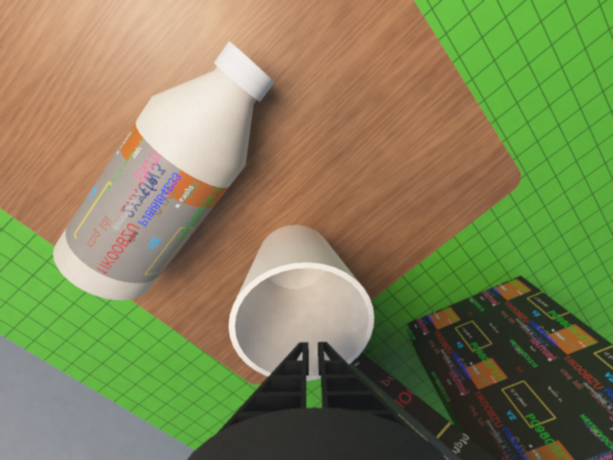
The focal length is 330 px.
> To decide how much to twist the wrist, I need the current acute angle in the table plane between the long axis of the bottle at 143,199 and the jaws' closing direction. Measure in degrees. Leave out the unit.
48
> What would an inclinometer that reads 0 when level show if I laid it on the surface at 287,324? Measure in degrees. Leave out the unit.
81
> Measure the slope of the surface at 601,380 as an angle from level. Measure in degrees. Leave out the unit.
90
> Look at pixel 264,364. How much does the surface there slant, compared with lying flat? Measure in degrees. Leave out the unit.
80
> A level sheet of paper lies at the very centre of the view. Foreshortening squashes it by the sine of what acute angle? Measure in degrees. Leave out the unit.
67
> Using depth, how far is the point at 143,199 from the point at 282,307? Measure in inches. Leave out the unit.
4.8
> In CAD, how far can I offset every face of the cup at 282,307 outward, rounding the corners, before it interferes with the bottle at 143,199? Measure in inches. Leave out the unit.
1.6
